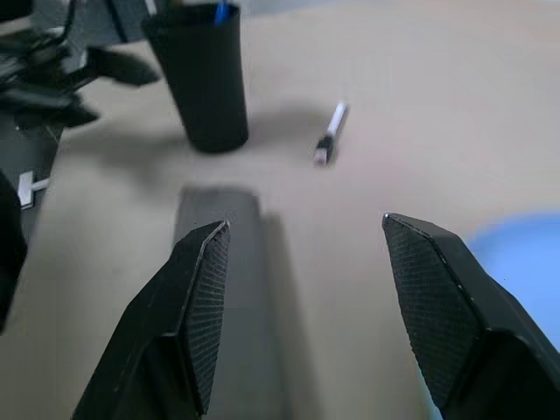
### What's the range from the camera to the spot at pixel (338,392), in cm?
about 16.6 cm

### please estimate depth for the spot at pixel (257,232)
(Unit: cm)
about 21.6 cm

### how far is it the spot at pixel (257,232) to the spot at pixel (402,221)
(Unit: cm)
about 13.1 cm

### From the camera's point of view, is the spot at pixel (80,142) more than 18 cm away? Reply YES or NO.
YES

